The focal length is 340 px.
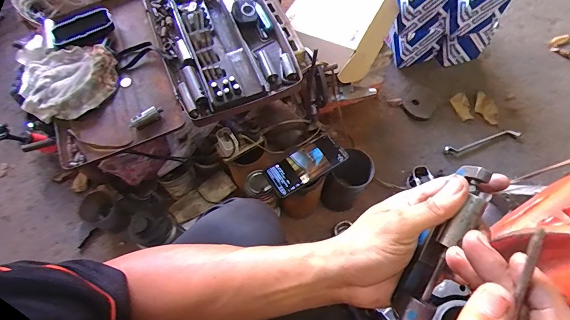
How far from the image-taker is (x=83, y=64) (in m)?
0.629

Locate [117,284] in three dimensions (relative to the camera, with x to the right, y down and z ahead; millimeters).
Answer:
(-153, 114, 314)

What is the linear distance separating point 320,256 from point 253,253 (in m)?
0.067

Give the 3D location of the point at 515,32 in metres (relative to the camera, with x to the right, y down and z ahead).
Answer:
(0.755, -0.418, 1.123)

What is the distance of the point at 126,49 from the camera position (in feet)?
2.126

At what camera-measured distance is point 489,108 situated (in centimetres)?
98.3

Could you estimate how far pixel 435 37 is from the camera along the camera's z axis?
3.236 feet

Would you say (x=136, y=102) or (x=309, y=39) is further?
(x=309, y=39)

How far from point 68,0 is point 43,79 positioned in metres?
0.341

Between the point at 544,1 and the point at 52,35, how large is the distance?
1.457m

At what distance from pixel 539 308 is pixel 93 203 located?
879mm

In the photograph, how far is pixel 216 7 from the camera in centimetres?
67.4

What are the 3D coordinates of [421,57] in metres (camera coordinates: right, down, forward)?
(0.418, -0.312, 1.049)

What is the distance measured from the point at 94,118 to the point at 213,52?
0.797 ft

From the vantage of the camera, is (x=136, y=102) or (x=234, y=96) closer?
(x=234, y=96)

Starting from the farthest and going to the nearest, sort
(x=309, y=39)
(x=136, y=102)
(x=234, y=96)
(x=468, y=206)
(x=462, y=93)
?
1. (x=462, y=93)
2. (x=309, y=39)
3. (x=136, y=102)
4. (x=234, y=96)
5. (x=468, y=206)

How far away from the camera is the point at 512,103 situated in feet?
3.243

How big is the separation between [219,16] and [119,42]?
19.7 centimetres

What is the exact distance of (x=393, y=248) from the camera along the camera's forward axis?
9.91 inches

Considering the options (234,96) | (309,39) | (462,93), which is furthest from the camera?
(462,93)

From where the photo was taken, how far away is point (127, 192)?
0.881 m

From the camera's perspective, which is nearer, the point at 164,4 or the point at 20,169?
the point at 164,4

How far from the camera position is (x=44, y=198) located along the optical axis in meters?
0.924
